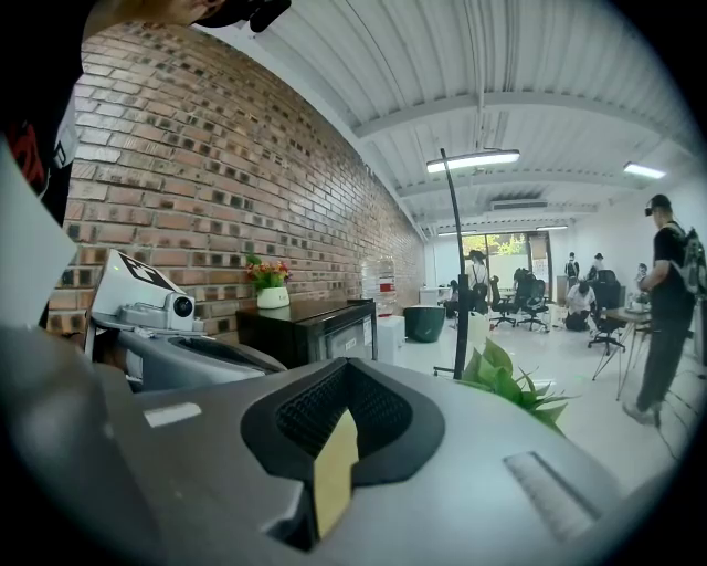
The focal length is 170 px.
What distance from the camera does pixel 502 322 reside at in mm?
2978

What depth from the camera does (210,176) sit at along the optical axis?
0.456 m

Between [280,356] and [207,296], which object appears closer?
[280,356]

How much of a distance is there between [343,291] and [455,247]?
4242 mm

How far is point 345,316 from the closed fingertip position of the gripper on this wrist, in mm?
385

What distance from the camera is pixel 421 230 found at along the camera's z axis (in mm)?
4322

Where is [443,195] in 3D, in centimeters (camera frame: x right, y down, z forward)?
(202.2, -181.6, 324.3)

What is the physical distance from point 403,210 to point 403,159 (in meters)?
1.154

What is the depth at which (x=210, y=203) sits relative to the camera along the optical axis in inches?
18.62

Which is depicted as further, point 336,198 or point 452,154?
point 452,154

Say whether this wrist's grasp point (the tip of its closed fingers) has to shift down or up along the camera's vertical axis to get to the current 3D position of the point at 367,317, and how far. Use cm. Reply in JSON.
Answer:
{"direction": "down", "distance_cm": 10.4}

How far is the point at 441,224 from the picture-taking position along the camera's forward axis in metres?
4.264

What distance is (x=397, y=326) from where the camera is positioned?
1.083 m

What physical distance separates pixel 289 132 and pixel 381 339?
1444 mm

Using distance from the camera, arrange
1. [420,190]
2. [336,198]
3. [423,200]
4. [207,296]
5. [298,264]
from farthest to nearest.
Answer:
1. [423,200]
2. [420,190]
3. [336,198]
4. [298,264]
5. [207,296]

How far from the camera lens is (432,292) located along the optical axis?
412.3cm

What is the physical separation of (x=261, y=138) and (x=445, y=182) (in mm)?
3254

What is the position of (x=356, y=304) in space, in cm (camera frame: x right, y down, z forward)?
(1.1, 10.6, 61.2)

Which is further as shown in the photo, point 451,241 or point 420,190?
point 451,241

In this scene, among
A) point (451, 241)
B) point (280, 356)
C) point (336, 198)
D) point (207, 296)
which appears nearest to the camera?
point (280, 356)

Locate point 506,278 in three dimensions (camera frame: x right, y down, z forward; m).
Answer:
(4.403, 0.054, 3.779)

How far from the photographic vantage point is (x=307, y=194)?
3.077 ft

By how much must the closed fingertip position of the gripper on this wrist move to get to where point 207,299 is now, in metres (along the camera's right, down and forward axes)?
(-0.506, 0.027, 0.365)

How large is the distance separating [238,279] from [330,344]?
458 mm

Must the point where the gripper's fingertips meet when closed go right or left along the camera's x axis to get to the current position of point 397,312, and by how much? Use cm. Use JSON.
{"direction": "right", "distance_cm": 69.8}

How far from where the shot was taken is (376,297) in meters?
1.133

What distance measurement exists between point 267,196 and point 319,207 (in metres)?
0.394
